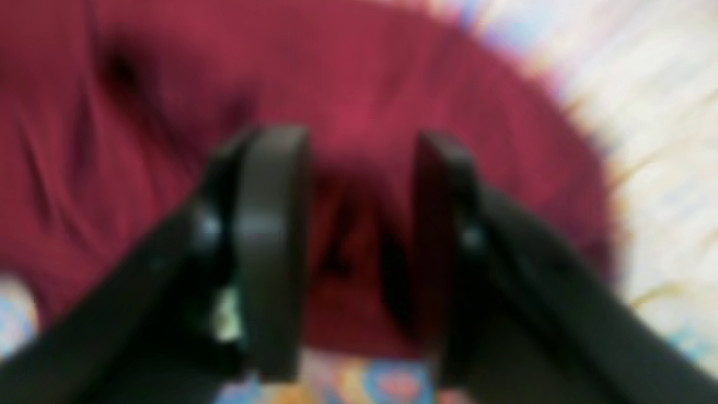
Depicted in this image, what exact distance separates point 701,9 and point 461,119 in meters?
0.08

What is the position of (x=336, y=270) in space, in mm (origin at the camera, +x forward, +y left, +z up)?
(206, 8, -24)

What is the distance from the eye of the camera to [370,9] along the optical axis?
0.737 ft

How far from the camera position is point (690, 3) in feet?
0.61

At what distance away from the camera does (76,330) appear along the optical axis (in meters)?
0.07

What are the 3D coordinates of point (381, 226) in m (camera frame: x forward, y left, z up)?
(0.201, -0.007, -0.008)

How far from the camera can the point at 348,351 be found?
20.8 centimetres

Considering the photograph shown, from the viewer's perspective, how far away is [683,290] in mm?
170

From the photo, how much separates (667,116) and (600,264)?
49 millimetres

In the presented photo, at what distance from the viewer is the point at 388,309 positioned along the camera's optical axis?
20.3 centimetres

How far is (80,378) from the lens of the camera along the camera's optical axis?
0.06 metres

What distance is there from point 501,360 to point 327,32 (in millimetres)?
167

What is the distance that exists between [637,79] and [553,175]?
0.04 m

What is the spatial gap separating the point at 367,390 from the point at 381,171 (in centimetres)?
7.5

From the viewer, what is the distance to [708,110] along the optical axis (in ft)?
0.58

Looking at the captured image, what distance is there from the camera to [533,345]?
76mm

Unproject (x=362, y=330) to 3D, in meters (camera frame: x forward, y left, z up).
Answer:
(0.205, -0.001, -0.044)
